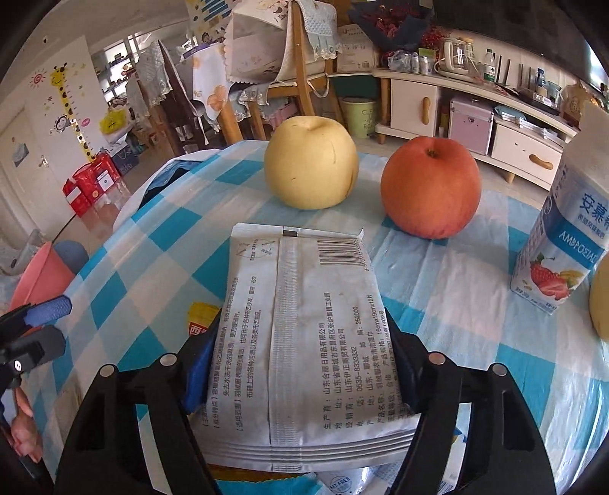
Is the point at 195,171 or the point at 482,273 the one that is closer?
the point at 482,273

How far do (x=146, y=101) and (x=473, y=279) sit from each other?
71.12 inches

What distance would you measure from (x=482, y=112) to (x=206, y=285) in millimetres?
1187

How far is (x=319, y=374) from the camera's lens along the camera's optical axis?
74 mm

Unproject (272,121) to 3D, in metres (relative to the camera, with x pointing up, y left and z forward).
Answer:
(0.926, 0.238, 1.469)

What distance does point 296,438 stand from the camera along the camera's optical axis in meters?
0.06

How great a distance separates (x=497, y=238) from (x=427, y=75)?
1.07 m

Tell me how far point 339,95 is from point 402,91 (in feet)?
1.43

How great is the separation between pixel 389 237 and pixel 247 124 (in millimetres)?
1544

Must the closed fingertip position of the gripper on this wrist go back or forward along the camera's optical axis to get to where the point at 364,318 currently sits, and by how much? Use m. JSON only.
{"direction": "back", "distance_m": 0.038}

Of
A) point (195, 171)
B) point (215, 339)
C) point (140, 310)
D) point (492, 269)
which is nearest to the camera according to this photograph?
point (215, 339)

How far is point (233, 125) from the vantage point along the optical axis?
1.16 meters

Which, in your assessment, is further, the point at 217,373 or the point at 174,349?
the point at 174,349

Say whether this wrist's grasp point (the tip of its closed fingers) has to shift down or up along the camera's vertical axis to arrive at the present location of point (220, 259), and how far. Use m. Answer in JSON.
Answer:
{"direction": "up", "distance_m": 0.030}

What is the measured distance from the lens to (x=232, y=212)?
22.3 centimetres

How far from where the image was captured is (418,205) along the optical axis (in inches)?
5.20

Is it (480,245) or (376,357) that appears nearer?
(376,357)

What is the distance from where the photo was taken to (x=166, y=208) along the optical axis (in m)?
0.26

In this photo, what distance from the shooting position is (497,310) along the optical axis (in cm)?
10.9

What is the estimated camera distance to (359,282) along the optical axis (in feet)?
0.35

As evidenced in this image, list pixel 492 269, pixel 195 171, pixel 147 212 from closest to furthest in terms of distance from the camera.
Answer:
1. pixel 492 269
2. pixel 147 212
3. pixel 195 171

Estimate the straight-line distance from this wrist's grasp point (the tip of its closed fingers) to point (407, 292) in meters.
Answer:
0.06

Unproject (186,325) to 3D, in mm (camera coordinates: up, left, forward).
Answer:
(-52, 85, 145)

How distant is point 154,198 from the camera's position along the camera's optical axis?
27.9cm

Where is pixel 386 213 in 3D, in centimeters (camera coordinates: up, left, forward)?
(3.2, -6.6, 18.3)

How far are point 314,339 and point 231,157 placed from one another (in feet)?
1.05

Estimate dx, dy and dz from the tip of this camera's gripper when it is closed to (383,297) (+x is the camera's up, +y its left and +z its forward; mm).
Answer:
(9, -46, 6)
